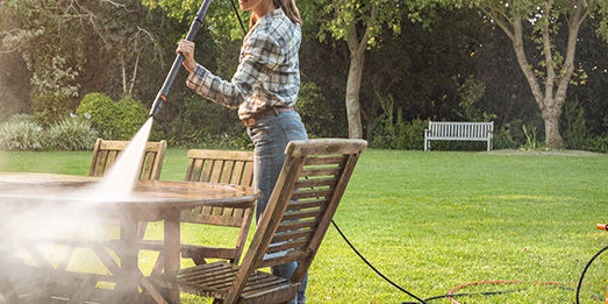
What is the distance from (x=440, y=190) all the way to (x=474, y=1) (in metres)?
9.30

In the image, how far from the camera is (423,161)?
1601 cm

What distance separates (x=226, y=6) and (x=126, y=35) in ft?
9.53

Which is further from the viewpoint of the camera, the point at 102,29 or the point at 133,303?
the point at 102,29

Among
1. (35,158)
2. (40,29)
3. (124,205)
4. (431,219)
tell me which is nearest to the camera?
(124,205)

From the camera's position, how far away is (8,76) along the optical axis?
2104 cm

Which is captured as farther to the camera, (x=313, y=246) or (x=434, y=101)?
(x=434, y=101)

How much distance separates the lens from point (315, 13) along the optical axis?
2010 centimetres

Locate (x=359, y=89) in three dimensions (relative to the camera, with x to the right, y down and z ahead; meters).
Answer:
(1.53, -1.73, 21.24)

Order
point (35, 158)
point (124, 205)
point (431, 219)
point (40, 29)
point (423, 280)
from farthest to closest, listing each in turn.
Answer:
1. point (40, 29)
2. point (35, 158)
3. point (431, 219)
4. point (423, 280)
5. point (124, 205)

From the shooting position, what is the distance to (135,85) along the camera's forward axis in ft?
68.5

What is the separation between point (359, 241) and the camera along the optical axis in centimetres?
652

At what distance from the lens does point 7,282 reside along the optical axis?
8.23 feet

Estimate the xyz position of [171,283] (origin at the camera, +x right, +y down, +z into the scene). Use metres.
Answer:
(-0.46, 0.46, 2.67)

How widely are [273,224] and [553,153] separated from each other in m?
17.3

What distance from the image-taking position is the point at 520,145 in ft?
66.4

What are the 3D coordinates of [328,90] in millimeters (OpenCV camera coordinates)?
(673, -1709, 21379)

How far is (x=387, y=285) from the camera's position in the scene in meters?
4.85

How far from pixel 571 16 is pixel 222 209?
1761 cm

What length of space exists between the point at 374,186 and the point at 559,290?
614 cm

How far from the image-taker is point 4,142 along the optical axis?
57.4ft

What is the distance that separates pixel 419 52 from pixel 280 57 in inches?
709

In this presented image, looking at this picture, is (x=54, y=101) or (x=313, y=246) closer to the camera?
(x=313, y=246)
